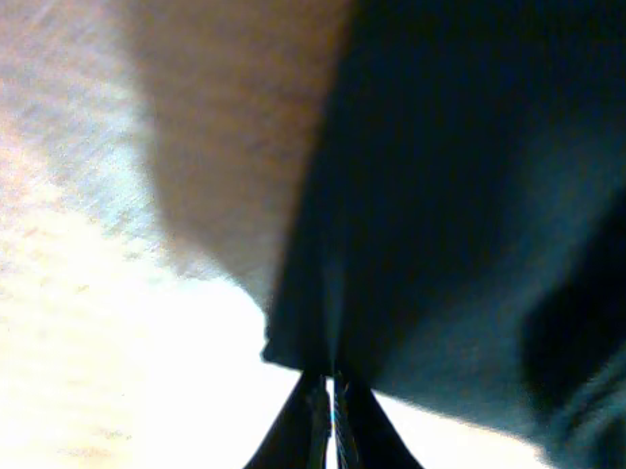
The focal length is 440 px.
I want the one farther from the camera, the point at (29, 57) or the point at (192, 346). Tell me briefly.
Answer:
That would be the point at (192, 346).
I want the one farther from the camera, the point at (484, 252) or the point at (103, 425). Tell me briefly.
Answer:
That would be the point at (103, 425).
Checking: how far is the point at (275, 34) from my camera right now? Tell me briefly.
Answer:
I'd say 6.2 centimetres.
What's the range from the camera to the point at (211, 89)? Tell me briefly.
Answer:
6.6 centimetres.
how far away is the point at (371, 226) from the camera in this shot
Tell me briefly.
Answer:
The depth is 7.7 centimetres.
Roughly how far is the point at (211, 89) from the point at (484, 252) in the actual scene? Tell me briefly.
Answer:
Around 5.3 centimetres, point to point.
